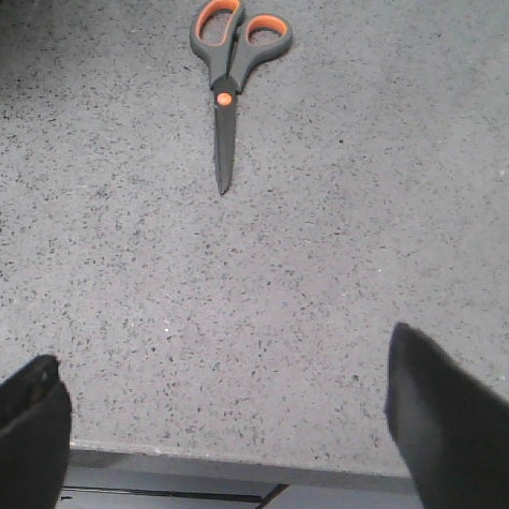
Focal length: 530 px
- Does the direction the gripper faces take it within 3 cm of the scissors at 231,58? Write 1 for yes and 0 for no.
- 0
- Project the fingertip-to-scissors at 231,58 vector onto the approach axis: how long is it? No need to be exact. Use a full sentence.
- Depth-wise, along the approach, the scissors at 231,58 lie in front of the fingers by 32 cm.
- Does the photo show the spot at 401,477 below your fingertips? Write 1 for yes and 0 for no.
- 1.
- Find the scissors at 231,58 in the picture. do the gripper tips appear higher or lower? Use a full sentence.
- In the picture, the gripper tips appear lower than the scissors at 231,58.
